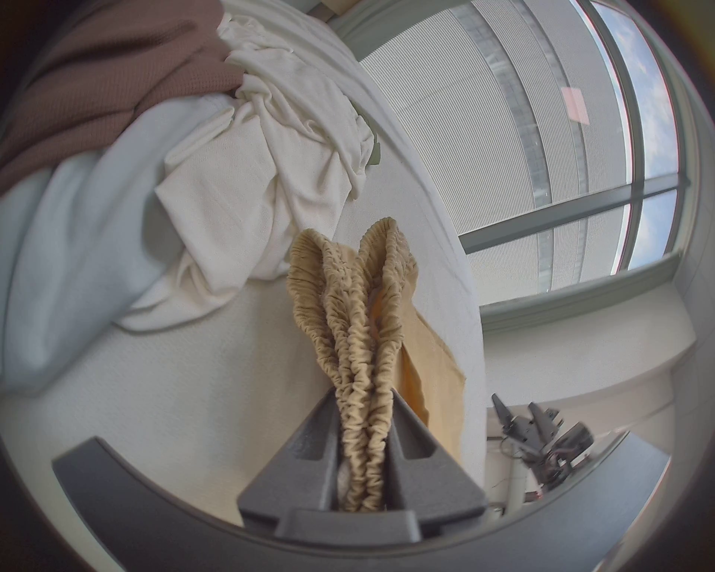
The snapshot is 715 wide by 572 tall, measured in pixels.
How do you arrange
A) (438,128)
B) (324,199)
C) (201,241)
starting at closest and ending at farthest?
(201,241) < (324,199) < (438,128)

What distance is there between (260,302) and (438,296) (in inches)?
14.35

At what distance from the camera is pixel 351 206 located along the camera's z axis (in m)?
0.205

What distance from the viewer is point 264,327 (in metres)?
0.108

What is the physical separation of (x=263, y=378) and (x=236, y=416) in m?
0.026

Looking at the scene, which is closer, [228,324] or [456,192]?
[228,324]

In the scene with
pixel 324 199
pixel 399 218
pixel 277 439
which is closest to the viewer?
pixel 277 439

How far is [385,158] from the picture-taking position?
1.125ft

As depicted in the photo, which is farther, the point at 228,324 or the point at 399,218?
the point at 399,218

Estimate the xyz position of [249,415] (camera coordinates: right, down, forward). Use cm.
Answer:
(-6.0, 7.1, 8.5)

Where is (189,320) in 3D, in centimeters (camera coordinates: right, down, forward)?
(-8.4, 1.7, 7.6)

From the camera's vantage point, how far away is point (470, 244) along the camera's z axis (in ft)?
4.103

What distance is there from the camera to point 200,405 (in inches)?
2.68

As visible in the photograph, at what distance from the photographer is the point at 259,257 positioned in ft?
0.325

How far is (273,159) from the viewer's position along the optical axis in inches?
3.62

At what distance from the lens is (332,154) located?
0.131 m

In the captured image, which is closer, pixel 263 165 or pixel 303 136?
pixel 263 165

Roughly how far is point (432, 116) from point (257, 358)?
125.1 cm

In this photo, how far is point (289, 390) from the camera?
4.26 inches

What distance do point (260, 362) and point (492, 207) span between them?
149.2 cm

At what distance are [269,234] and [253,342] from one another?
0.063m

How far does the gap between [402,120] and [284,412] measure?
1250mm

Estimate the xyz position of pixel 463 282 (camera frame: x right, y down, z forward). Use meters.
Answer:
(0.455, -0.019, 0.767)
